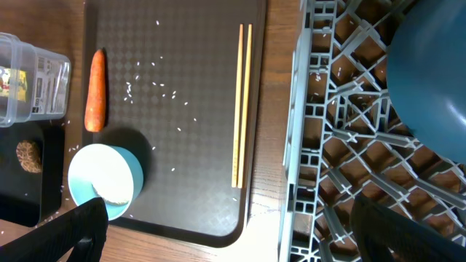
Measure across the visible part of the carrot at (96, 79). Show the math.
Real size ~ 13.5 cm
Edges: (94, 132), (98, 50)
Size in pixels = sqrt((98 - 94)**2 + (132 - 50)**2) = 82 px
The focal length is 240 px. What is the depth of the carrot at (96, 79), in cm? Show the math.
Depth = focal length * real size / size in pixels = 240 * 13.5 / 82 = 39.5 cm
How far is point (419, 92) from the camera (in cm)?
21.8
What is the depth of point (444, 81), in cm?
20.5
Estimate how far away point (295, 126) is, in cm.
24.0
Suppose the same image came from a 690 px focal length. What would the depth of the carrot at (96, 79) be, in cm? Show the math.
Depth = focal length * real size / size in pixels = 690 * 13.5 / 82 = 113.6 cm
